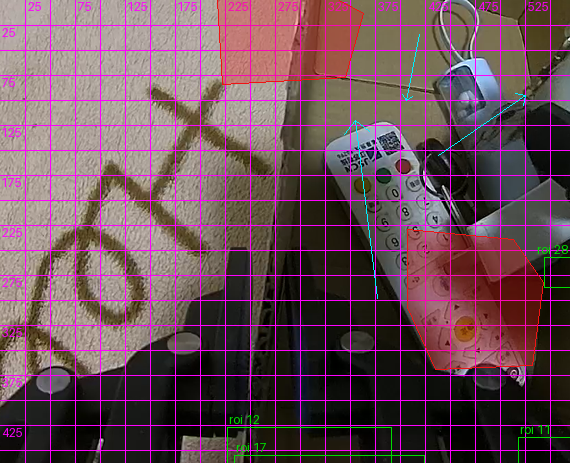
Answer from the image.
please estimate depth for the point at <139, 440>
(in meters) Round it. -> 0.06 m.
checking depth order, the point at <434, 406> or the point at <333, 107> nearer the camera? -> The point at <434, 406>.
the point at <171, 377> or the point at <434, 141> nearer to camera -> The point at <171, 377>.
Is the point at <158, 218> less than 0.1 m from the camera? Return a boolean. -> False
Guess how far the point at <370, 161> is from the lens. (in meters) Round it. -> 0.18 m.
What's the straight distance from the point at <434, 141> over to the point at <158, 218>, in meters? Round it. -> 0.14 m.
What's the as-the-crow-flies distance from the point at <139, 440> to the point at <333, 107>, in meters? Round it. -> 0.18 m.
